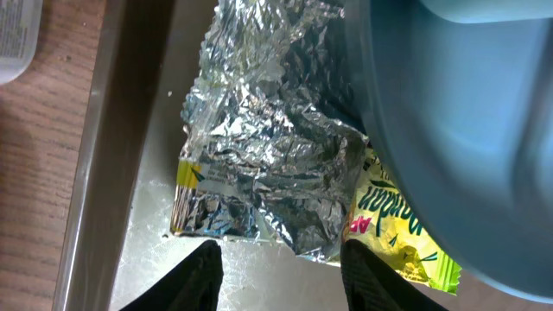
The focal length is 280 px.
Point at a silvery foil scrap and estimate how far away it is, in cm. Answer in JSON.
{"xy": [273, 155], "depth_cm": 9.3}
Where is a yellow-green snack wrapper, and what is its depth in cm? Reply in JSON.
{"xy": [383, 224], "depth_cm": 12.1}
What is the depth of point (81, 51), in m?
0.095
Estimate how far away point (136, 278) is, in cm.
11.9
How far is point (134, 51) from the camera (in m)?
0.097
